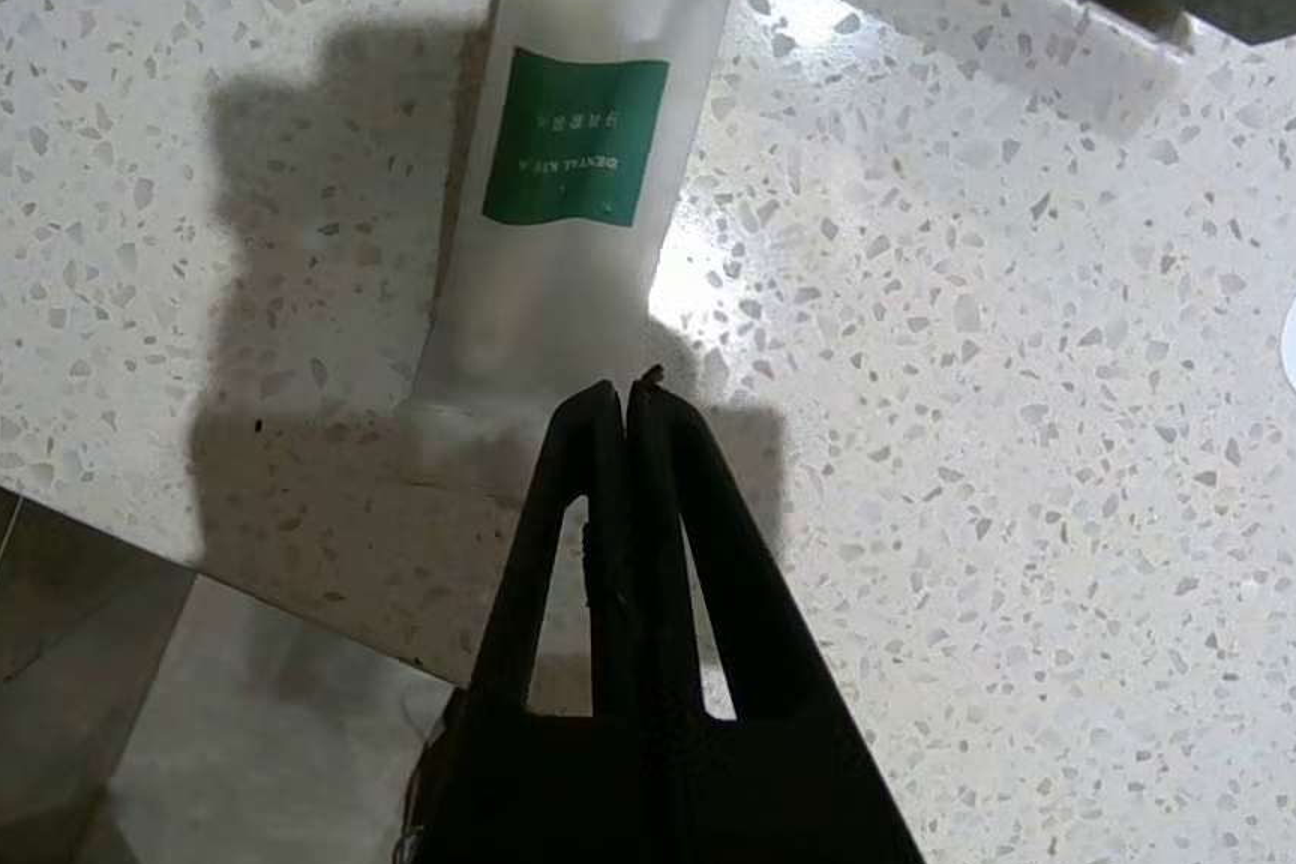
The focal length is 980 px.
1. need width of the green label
2.5 cm
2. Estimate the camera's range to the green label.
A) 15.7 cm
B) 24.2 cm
A
